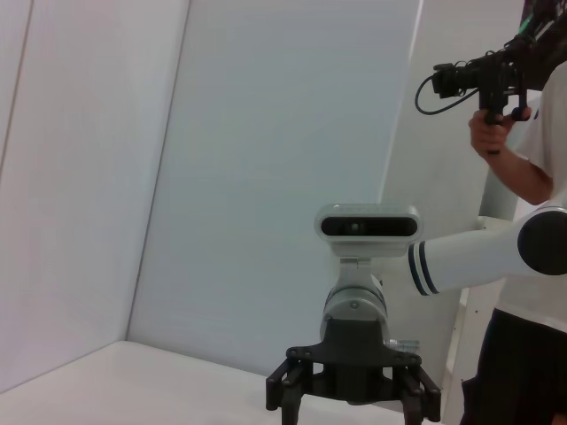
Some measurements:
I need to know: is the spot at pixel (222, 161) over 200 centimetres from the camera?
no
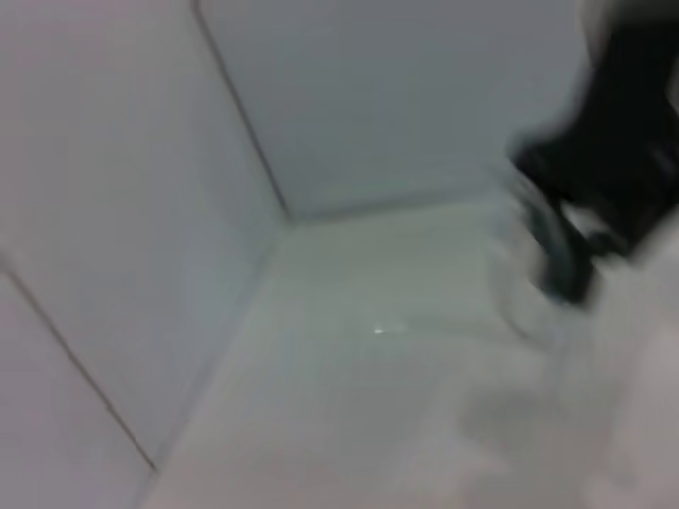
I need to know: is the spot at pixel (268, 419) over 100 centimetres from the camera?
no
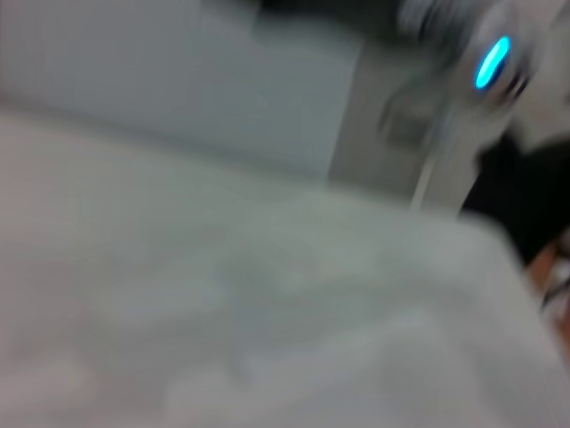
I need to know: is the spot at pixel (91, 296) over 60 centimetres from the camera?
no
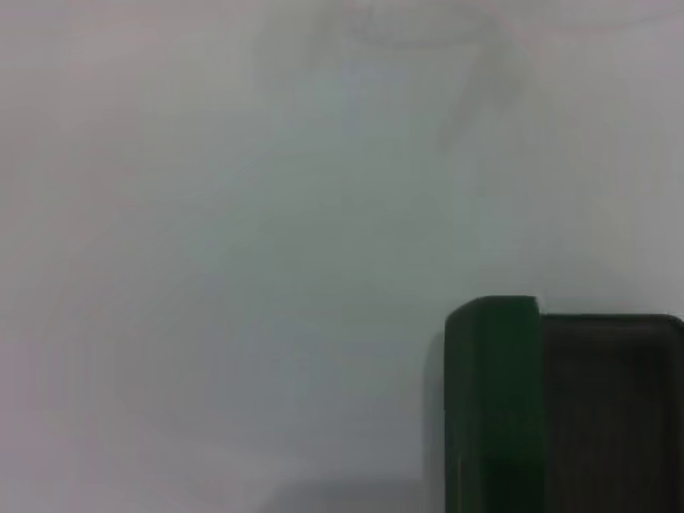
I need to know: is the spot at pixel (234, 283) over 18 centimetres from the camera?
yes
